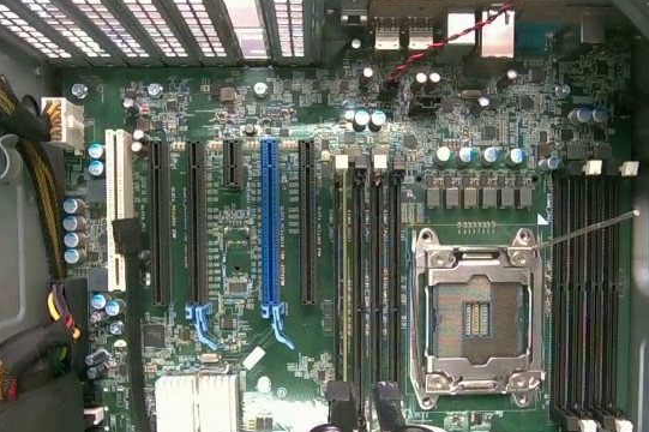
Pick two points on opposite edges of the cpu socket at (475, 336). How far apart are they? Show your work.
True size ≈ 8.4 cm
Opposite edges: (475, 246), (476, 394)
Size in pixels = √((476 - 475)² + (394 - 246)²) = 148 px
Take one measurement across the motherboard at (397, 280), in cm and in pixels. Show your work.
True size ≈ 30.7 cm
Opposite edges: (90, 309), (629, 259)
Size in pixels = √((629 - 90)² + (309 - 259)²) = 541 px
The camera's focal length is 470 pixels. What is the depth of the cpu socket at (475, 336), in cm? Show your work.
Depth = focal length · true size / size in pixels = 470 · 8.4 / 148 = 26.7 cm
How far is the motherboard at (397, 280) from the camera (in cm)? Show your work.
Depth = focal length · true size / size in pixels = 470 · 30.7 / 541 = 26.7 cm
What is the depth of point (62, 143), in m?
0.24
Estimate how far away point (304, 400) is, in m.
0.27
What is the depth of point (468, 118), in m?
0.27
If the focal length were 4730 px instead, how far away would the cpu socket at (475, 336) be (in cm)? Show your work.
Depth = focal length · true size / size in pixels = 4730 · 8.4 / 148 = 268.5 cm
